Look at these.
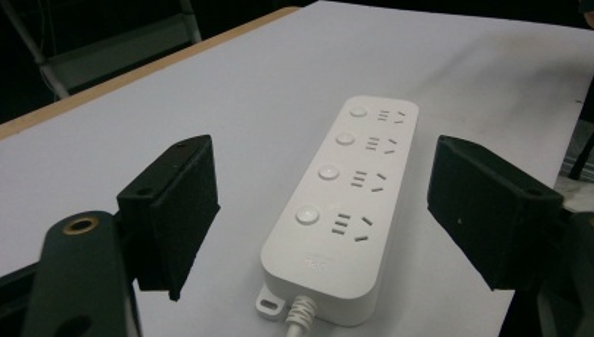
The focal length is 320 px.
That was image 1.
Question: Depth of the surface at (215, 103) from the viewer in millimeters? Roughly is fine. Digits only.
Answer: 400

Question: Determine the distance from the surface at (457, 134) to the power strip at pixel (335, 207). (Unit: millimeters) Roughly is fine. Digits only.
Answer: 168

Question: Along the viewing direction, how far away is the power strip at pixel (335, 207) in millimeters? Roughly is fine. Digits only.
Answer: 207

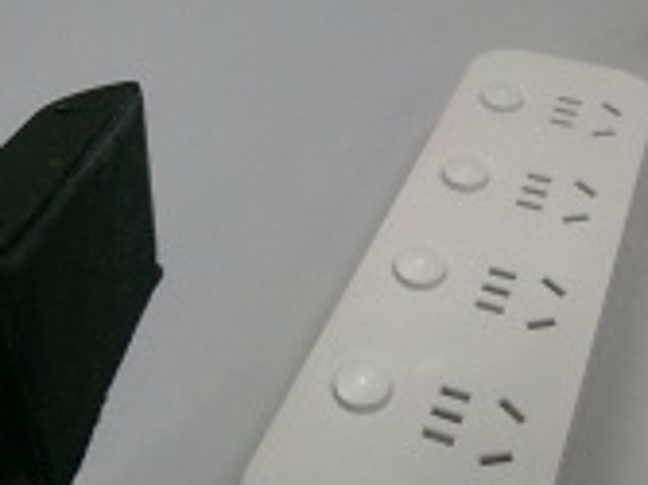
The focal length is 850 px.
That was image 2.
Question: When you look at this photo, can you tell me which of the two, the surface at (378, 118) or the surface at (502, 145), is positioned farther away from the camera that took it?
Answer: surface at (378, 118)

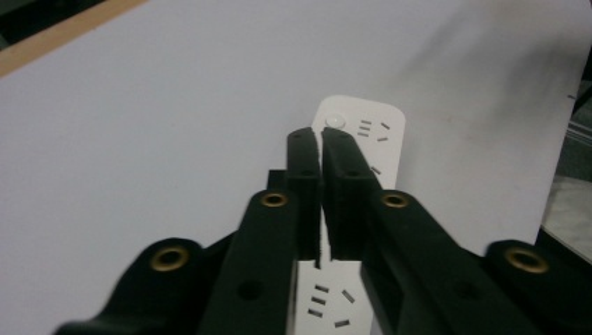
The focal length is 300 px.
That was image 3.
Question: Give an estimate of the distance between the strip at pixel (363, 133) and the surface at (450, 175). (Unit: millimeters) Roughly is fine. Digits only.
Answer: 78

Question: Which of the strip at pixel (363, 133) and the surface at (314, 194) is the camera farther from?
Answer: strip at pixel (363, 133)

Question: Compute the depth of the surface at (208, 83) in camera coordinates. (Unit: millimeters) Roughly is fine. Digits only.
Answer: 315

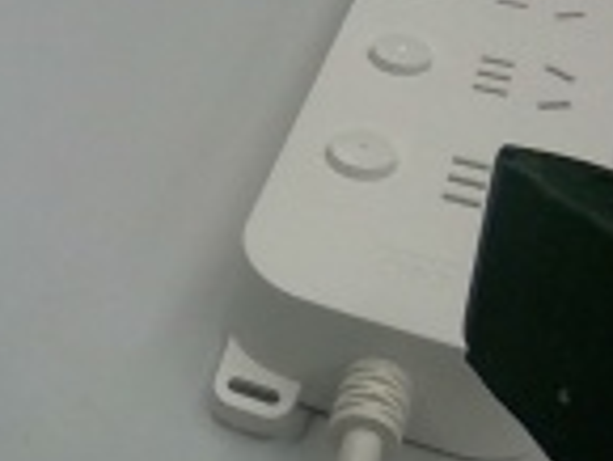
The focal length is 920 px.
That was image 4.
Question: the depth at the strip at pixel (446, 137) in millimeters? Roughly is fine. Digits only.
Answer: 221

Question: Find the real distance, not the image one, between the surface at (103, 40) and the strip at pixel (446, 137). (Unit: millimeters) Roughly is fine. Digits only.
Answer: 123

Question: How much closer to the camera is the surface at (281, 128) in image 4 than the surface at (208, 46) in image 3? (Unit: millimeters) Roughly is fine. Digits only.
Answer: 89

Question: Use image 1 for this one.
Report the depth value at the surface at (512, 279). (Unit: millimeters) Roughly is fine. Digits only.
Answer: 76

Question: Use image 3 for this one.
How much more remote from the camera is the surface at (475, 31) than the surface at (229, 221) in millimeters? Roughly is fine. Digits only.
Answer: 127

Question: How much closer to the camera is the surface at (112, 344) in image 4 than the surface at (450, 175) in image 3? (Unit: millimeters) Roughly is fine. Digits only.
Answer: 35

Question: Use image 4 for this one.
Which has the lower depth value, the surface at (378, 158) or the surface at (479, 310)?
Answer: surface at (479, 310)

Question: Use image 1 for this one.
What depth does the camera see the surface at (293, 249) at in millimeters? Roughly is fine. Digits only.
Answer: 186

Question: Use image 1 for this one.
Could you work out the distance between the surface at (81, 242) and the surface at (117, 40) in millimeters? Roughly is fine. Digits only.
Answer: 1946

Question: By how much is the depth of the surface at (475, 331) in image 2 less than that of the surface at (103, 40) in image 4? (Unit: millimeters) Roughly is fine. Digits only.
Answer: 64

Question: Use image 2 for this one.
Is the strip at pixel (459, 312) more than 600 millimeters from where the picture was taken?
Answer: Nope

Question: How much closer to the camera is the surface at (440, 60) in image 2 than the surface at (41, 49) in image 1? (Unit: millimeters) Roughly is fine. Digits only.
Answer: 1173

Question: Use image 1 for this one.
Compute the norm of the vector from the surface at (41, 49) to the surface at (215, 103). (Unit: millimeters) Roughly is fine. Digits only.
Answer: 1674

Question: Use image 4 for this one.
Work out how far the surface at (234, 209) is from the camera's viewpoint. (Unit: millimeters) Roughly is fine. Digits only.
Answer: 240

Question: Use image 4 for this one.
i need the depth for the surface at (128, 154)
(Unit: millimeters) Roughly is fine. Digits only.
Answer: 250

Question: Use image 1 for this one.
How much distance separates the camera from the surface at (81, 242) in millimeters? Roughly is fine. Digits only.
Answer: 65

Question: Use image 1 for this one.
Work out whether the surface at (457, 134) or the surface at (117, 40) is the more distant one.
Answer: surface at (117, 40)

